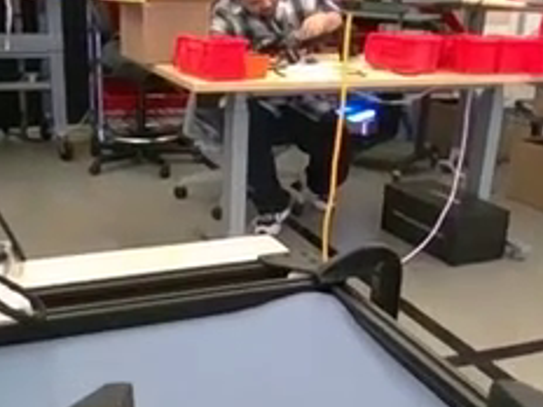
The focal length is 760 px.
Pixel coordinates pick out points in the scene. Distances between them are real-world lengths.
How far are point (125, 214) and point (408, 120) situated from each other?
1.58 metres

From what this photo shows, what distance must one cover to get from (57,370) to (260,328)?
0.18m

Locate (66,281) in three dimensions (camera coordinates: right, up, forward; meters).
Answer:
(-0.193, -0.074, 0.700)

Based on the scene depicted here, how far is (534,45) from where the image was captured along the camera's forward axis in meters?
2.86

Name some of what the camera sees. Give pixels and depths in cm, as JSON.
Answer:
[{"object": "bench", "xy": [305, 83], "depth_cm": 248.8}]

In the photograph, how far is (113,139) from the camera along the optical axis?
386.1 cm

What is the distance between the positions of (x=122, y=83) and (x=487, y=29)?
1778 millimetres

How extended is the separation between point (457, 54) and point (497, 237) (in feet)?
2.48

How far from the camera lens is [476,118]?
318.4 cm

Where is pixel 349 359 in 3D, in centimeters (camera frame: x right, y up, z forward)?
(6.5, -13.0, 62.1)

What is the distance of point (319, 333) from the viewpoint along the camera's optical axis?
2.162 ft

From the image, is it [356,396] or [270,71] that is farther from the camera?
[270,71]

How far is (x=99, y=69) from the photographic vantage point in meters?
3.77

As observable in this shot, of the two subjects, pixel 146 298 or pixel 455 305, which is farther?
pixel 455 305

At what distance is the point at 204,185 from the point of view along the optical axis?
139.75 inches

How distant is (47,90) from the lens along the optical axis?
4014mm

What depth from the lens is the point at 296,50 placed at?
8.964 feet

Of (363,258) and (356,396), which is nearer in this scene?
(356,396)
